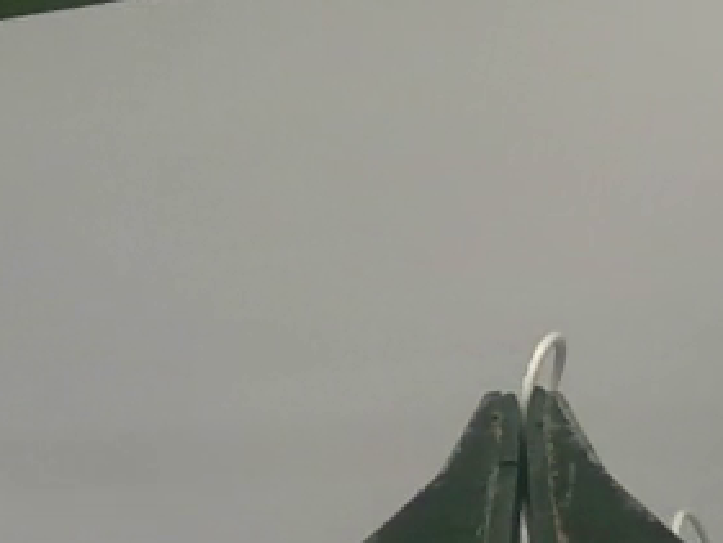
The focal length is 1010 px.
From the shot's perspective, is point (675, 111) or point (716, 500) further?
point (716, 500)

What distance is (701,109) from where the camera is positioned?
66.9 centimetres

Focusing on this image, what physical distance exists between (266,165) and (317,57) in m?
0.09

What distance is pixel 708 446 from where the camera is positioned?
2.366 feet

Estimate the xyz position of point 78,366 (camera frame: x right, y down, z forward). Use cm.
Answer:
(-23.7, 8.2, 90.8)

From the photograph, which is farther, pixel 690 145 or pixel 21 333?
pixel 21 333

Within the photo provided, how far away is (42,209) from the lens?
0.88 metres

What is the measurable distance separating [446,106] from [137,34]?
25.3 centimetres

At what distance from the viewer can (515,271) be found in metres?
0.74

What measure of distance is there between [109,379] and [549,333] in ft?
1.27

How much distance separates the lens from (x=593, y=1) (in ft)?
2.23

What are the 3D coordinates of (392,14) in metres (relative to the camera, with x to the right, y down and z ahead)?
(0.025, -0.186, 0.736)

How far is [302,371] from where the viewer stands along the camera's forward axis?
2.722 feet

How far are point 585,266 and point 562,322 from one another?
47 mm

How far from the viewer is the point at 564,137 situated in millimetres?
708

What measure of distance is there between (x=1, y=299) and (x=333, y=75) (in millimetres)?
366

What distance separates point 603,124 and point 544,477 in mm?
623

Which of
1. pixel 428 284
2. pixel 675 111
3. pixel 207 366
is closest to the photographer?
pixel 675 111

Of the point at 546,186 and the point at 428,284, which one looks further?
the point at 428,284

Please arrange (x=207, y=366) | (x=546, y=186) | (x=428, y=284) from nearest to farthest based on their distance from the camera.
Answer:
(x=546, y=186) < (x=428, y=284) < (x=207, y=366)

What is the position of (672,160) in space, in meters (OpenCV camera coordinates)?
(0.219, -0.078, 0.684)

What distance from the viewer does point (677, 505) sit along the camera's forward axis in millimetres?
737

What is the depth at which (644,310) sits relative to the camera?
71.5 centimetres
